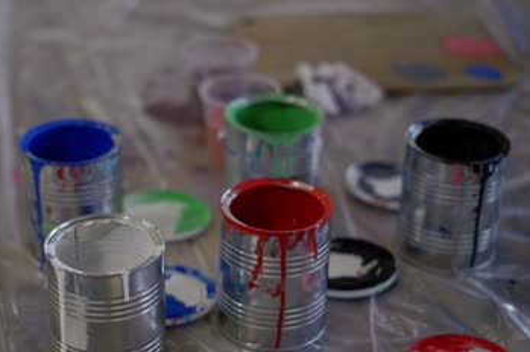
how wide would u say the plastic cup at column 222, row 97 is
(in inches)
3.5 inches
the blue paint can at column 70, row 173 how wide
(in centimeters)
10.7 centimeters
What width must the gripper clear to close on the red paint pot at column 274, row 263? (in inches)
3.7 inches
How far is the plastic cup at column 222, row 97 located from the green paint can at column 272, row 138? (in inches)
8.3 inches
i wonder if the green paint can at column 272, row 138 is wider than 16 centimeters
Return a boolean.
false
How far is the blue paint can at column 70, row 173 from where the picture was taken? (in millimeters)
1417 millimeters
